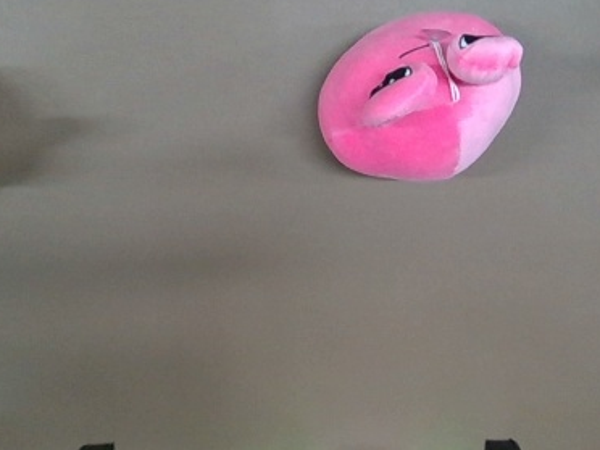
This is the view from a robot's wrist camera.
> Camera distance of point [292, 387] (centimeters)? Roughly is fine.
75cm
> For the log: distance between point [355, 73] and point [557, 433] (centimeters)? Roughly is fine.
51cm
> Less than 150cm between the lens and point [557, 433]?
yes
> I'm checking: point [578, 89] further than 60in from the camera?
no
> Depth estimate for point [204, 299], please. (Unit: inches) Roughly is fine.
28in
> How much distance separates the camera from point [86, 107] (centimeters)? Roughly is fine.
66cm
